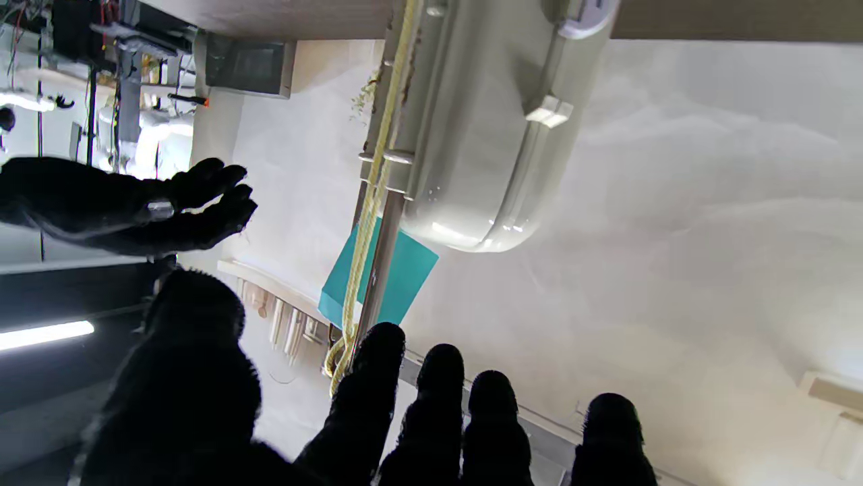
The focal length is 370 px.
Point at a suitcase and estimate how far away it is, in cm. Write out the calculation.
Position in the image: (501, 69)
Edges: (400, 95), (576, 133)
Apparent size = sqrt((576 - 400)^2 + (133 - 95)^2) = 180 px
Real size: about 10.4 cm
Depth = focal length * real size / apparent size = 370 * 10.4 / 180 = 21.4 cm
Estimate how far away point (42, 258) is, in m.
3.74
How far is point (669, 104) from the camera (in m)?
0.45
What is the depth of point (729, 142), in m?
0.42
